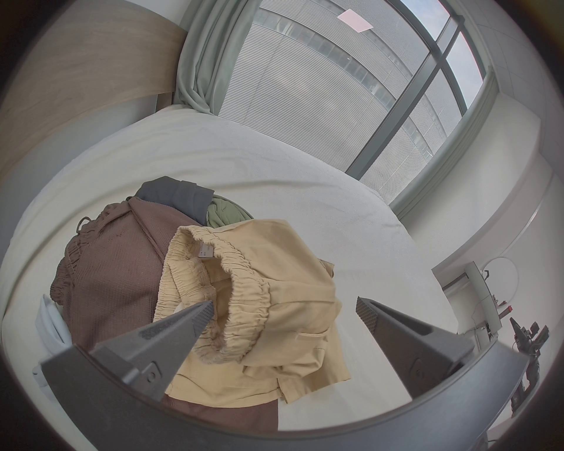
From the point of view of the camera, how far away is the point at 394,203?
154.5 cm

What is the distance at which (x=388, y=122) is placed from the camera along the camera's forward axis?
3.337 ft

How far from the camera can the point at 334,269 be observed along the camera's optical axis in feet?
1.190

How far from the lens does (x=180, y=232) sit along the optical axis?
171mm

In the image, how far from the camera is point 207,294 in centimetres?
15.2

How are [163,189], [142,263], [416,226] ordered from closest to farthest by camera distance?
[142,263]
[163,189]
[416,226]

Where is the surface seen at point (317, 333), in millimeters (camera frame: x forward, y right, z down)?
(117, 32, 96)

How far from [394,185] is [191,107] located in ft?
6.608

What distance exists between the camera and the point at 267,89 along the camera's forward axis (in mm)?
830

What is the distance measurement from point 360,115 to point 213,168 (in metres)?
1.312

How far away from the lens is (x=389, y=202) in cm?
164.6

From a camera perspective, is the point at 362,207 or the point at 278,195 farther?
the point at 362,207

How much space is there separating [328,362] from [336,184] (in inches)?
33.30

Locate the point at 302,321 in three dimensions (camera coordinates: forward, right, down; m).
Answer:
(0.111, 0.017, 0.078)

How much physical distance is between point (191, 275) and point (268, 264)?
0.307ft

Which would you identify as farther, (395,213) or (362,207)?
(395,213)

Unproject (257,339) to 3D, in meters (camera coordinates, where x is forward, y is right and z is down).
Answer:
(0.102, -0.019, 0.090)

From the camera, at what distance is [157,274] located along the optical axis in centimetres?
14.3

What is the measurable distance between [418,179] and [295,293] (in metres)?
2.001

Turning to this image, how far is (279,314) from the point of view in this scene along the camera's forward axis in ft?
0.342

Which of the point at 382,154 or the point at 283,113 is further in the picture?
the point at 382,154

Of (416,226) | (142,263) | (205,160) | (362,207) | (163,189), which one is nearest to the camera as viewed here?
(142,263)

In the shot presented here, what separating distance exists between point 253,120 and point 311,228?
3.273 ft
